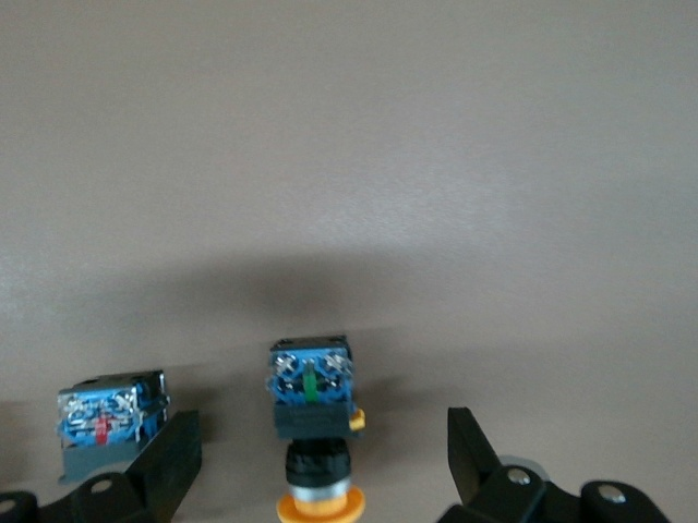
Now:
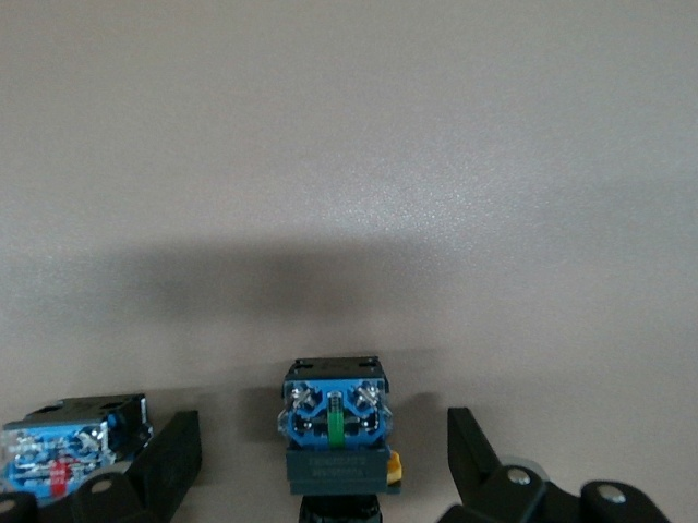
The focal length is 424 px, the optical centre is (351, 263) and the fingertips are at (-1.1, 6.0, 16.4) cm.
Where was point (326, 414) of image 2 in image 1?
[302, 377]
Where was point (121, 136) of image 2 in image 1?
[138, 167]
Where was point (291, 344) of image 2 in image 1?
[278, 326]
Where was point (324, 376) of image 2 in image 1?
[300, 347]
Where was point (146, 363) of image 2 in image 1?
[164, 344]
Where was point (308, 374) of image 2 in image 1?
[288, 347]
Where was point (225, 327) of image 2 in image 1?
[224, 316]
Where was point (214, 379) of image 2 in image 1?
[217, 355]
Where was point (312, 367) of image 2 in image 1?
[292, 343]
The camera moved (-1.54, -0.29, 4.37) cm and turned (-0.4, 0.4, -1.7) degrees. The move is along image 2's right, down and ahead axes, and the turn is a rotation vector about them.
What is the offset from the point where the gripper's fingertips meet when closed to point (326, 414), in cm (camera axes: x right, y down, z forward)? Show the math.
Same point in image 1: (302, 377)
Lens distortion: small
Without the rotation = (302, 377) rotated by (0.4, -0.4, 1.7) degrees = (296, 372)
Parallax in y = 372 - 414 = -42 px
Pixels from centre = 372 - 263 = 109 px
Depth = (focal length · move down - pixels from centre · move ahead) / parallax = (424 · (-0.29) - 109 · 4.37) / (-42) = (-122.96 - 476.33) / (-42) = -599.29 / (-42) = 14.3 cm
Right of the camera = (x - centre x) · depth / focal length = (326 - 351) · 14.3 / 424 = -0.8 cm
Down from the camera = (y - centre y) · depth / focal length = (414 - 263) · 14.3 / 424 = 5.1 cm
From the fingertips = (right, down, depth) - fingertips = (-0.8, 5.1, 14.3) - (-1.1, 6.0, 16.4) = (0.3, -0.9, -2.1) cm
Would closing now pinch that exact spot? maybe
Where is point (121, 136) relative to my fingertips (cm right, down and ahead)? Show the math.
Same point in image 1: (138, 167)
Lens distortion: small
Without the rotation = (138, 167) rotated by (0.4, -0.4, 1.7) degrees = (137, 157)
Parallax in y = 157 - 136 = 21 px
Pixels from centre = 157 - 263 = -106 px
Depth = (focal length · move down - pixels from centre · move ahead) / parallax = (424 · (-0.29) - (-106) · 4.37) / 21 = (-122.96 - (-463.22)) / 21 = 340.26 / 21 = 16.2 cm
Right of the camera = (x - centre x) · depth / focal length = (121 - 351) · 16.2 / 424 = -8.8 cm
Down from the camera = (y - centre y) · depth / focal length = (136 - 263) · 16.2 / 424 = -4.9 cm
From the fingertips = (right, down, depth) - fingertips = (-8.8, -4.9, 16.2) - (-1.1, 6.0, 16.4) = (-7.7, -10.9, -0.2) cm
Would closing now pinch that exact spot? no
